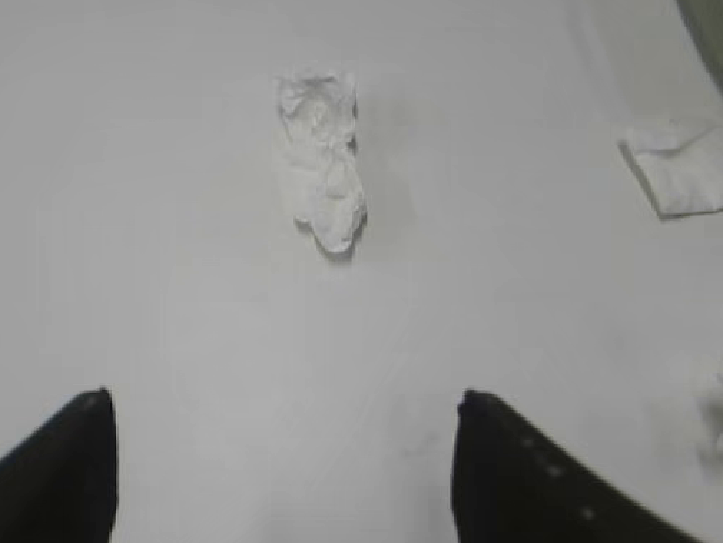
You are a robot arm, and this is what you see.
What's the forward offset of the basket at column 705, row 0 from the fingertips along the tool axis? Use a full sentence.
The fingertips would draw even with the basket at column 705, row 0 after a forward move of 29.1 cm.
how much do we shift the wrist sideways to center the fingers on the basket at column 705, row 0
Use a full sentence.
Lining my fingers up with the basket at column 705, row 0 takes a sideways move of 22.3 cm to the right.
